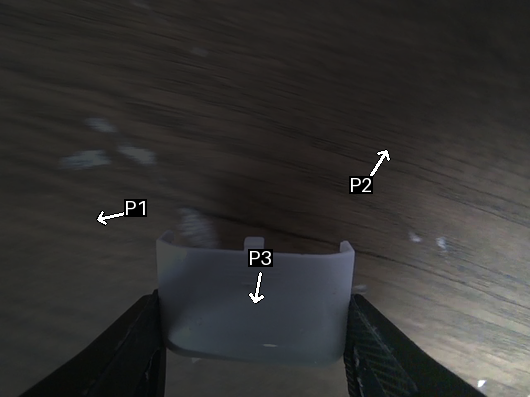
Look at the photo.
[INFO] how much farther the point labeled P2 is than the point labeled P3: 20 mm.
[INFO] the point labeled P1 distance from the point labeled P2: 104 mm.
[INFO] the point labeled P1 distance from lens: 118 mm.
